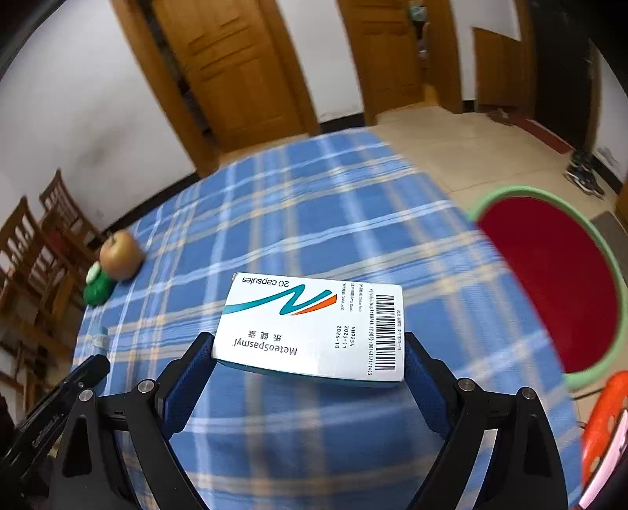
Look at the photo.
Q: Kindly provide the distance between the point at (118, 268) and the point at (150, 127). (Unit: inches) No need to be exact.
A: 66
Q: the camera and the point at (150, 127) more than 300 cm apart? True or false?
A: false
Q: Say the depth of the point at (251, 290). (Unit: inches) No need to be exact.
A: 5
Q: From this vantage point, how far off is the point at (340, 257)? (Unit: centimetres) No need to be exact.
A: 20
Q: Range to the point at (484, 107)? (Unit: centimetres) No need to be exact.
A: 143
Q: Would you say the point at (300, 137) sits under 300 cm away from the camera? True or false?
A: true
